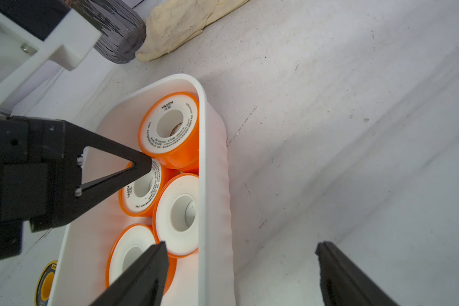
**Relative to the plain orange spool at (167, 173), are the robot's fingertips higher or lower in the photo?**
The robot's fingertips are lower in the photo.

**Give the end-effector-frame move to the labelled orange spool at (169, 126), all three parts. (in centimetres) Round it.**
Go 7 cm to the left, 1 cm up and 13 cm forward.

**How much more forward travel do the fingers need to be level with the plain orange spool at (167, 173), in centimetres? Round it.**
12 cm or so.

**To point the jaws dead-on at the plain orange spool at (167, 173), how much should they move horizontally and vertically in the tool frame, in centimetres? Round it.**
The sideways and vertical offset from the gripper's axis to the plain orange spool at (167, 173) is 8 cm to the left and 4 cm down.

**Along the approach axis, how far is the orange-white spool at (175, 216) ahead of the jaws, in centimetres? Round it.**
Around 8 cm to go.

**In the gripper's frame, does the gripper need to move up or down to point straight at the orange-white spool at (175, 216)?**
In the gripper's own frame, the vertical direction toward the orange-white spool at (175, 216) is down.

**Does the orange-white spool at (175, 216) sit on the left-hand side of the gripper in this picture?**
yes

